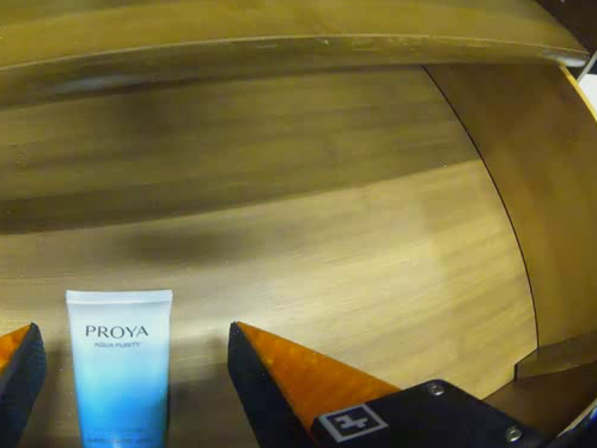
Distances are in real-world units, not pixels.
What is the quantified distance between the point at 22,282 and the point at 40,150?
90 mm

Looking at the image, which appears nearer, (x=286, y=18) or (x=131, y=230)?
(x=286, y=18)

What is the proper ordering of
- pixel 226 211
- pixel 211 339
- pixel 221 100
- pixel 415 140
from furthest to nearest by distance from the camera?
pixel 415 140, pixel 221 100, pixel 226 211, pixel 211 339

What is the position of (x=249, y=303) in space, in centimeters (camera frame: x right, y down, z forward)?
(-2.1, 4.4, 18.6)

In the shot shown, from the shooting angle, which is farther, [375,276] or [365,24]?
[375,276]

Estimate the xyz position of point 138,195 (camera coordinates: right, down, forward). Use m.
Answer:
(-0.082, -0.016, 0.190)

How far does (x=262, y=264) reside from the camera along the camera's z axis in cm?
19.5

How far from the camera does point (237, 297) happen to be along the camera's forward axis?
18.5 centimetres

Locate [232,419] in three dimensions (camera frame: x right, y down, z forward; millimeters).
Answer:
(-19, 105, 163)

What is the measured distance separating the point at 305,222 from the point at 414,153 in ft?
0.33

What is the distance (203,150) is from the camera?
0.21 metres

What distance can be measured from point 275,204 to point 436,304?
0.12 metres

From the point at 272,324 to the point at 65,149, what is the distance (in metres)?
0.16

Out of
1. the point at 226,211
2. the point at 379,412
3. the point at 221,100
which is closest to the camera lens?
the point at 379,412

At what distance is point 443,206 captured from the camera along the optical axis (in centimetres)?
23.9

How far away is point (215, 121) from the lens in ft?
0.73

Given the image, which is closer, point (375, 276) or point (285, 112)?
point (375, 276)

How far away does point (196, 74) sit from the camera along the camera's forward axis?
96 millimetres

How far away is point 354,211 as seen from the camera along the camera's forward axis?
221mm

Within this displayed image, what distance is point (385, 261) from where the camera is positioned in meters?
0.21

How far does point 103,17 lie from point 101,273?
135 millimetres

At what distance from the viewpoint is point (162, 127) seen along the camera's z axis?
210 millimetres

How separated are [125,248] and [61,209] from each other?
4.3 cm
